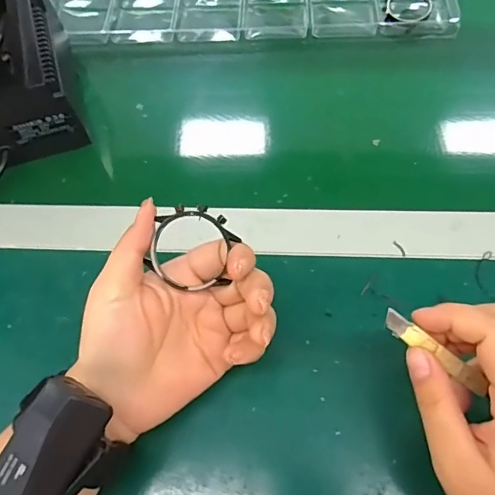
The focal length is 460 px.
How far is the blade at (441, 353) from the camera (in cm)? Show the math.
Edge pixels: (386, 314), (488, 389)
Physical span ≈ 6.7 cm
Span in the image = √((488 − 386)² + (389 − 314)²) = 127 px
Depth = focal length × physical span ÷ span in the image = 460 × 6.7 ÷ 127 = 24.3 cm
